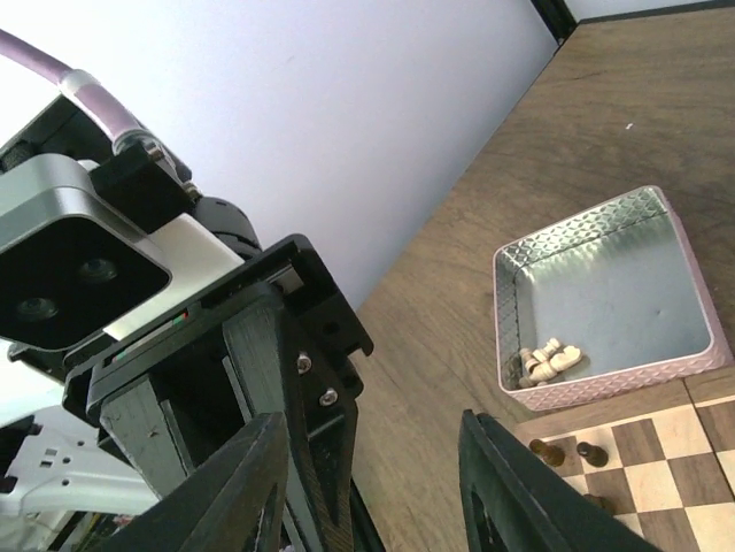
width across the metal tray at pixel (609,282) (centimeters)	17.9
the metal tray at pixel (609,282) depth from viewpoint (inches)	17.2
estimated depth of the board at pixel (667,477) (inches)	12.2
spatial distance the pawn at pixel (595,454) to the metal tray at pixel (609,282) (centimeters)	17.6
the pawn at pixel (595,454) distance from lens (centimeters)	33.7
